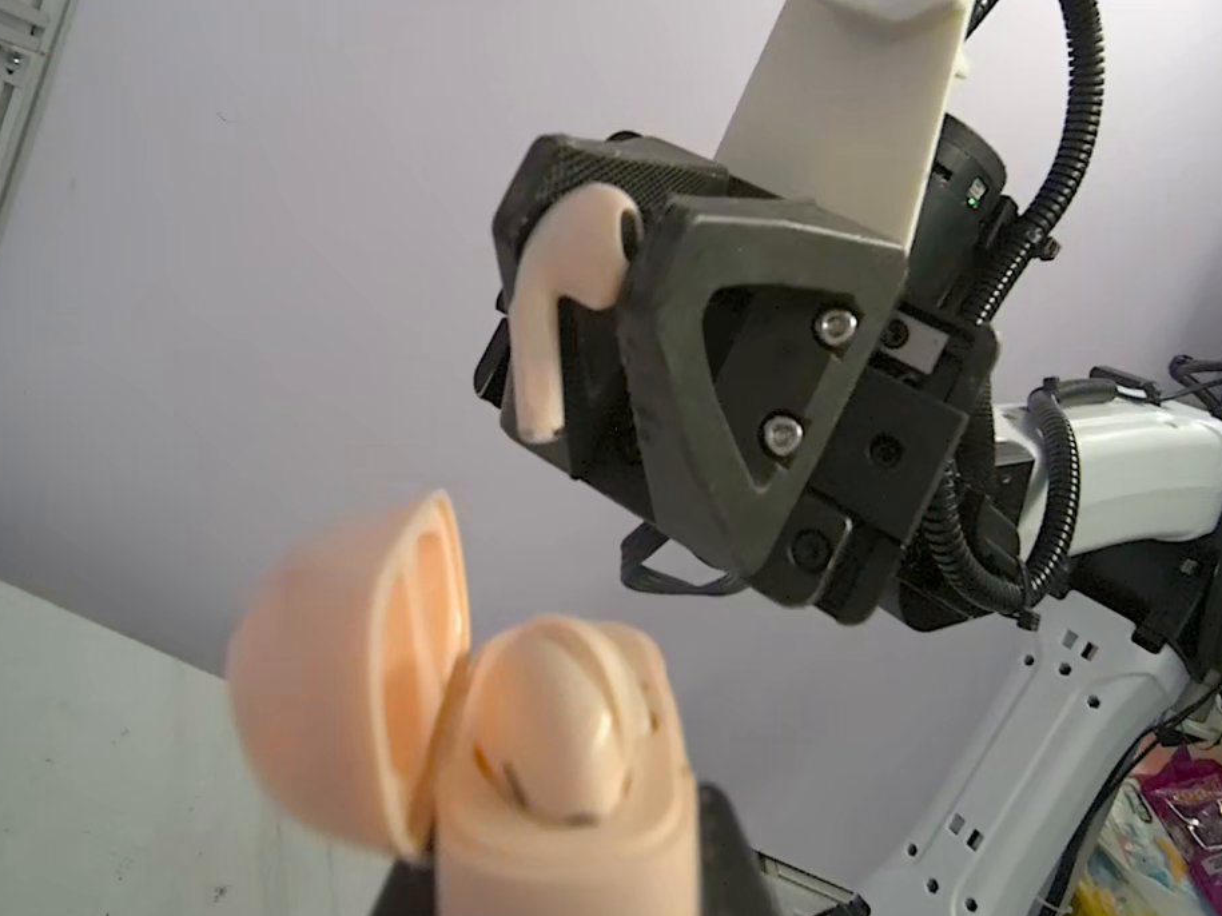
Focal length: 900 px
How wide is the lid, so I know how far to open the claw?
2.0 cm.
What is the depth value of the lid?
7.7 cm.
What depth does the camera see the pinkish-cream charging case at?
7.5 cm.
